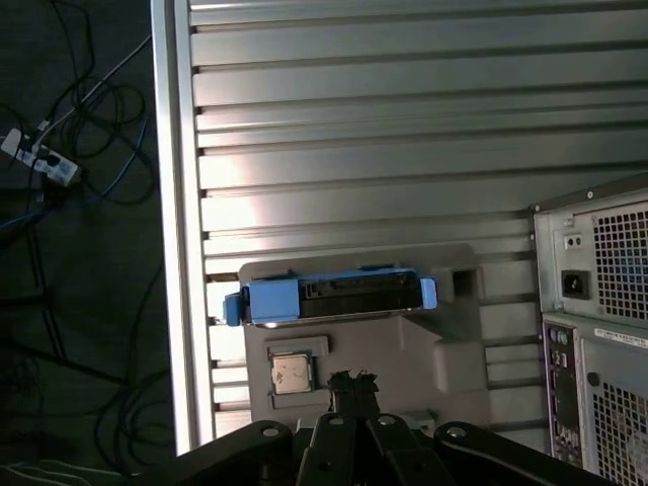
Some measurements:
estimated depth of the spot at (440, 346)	23.1 centimeters
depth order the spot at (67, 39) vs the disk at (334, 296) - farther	the spot at (67, 39)
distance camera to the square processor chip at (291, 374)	34.8 centimeters
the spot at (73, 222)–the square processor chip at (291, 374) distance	107.5 centimeters
